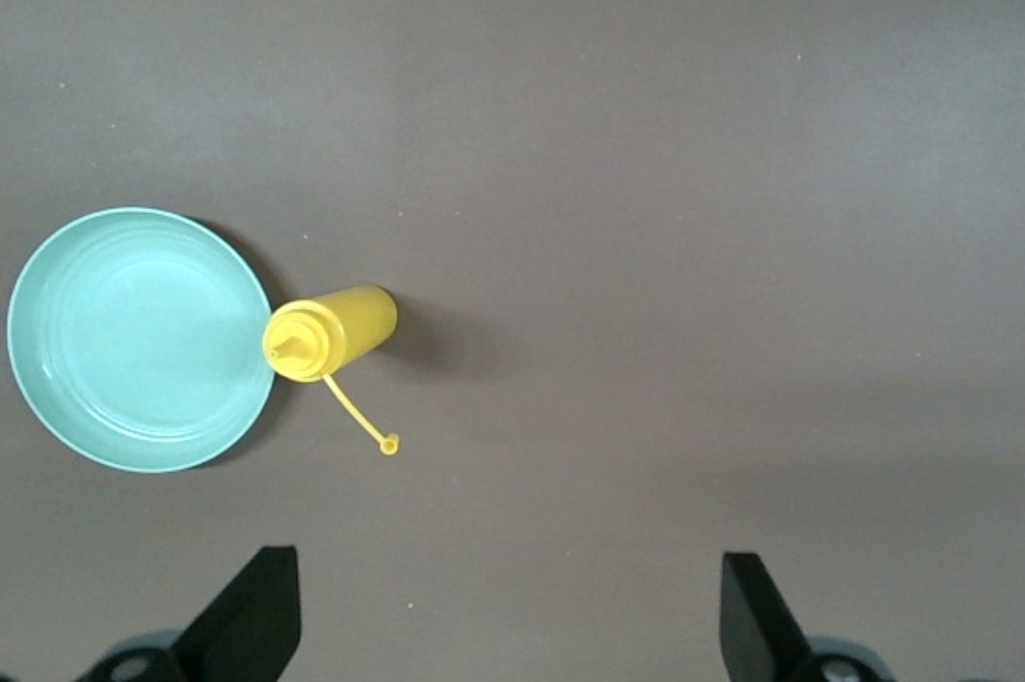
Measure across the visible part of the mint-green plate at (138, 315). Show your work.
Real size ≈ 19.6 cm
Edge pixels: (140, 209), (140, 470)
Size in the image = 470 − 209 = 261 px
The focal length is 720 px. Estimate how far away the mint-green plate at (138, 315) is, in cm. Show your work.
Depth = focal length × real size ÷ size in the image = 720 × 19.6 ÷ 261 = 54.1 cm
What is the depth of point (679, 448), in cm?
56.1
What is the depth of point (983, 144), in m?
0.534
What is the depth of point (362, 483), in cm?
56.5
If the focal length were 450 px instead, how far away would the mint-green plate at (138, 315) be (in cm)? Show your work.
Depth = focal length × real size ÷ size in the image = 450 × 19.6 ÷ 261 = 33.8 cm
